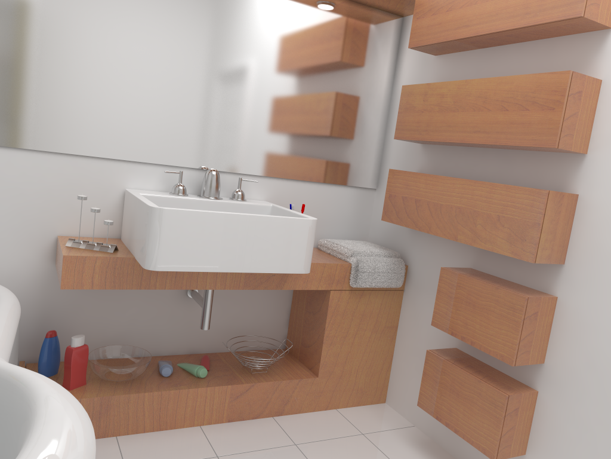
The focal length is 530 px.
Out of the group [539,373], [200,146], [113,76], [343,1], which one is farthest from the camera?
[343,1]

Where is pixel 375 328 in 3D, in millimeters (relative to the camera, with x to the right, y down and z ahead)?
(337, 474, 2541)

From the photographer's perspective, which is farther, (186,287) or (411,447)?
(411,447)

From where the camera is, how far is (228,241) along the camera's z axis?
6.26 ft

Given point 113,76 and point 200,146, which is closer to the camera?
point 113,76

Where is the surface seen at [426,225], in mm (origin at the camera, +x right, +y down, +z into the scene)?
(510, -16, 2221)

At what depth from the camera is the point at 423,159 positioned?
8.22 feet

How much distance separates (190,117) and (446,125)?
109cm

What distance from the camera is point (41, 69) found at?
79.1 inches

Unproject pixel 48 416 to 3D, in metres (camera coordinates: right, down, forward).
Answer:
(-0.45, 0.32, 0.92)

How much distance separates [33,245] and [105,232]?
0.28 meters

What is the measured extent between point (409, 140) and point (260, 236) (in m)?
0.89

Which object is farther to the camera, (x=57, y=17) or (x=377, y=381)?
(x=377, y=381)

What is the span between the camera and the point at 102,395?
200cm

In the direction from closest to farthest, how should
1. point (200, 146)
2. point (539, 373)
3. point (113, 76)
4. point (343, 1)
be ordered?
point (539, 373), point (113, 76), point (200, 146), point (343, 1)

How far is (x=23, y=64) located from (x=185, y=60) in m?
0.62

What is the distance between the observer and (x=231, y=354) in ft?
8.44

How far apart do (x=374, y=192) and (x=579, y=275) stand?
1.24 metres

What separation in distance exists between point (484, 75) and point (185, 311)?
1677mm

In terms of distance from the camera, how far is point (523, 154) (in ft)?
6.59

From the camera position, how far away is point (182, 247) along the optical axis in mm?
1833

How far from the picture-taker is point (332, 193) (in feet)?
8.89

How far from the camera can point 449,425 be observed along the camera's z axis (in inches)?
80.5
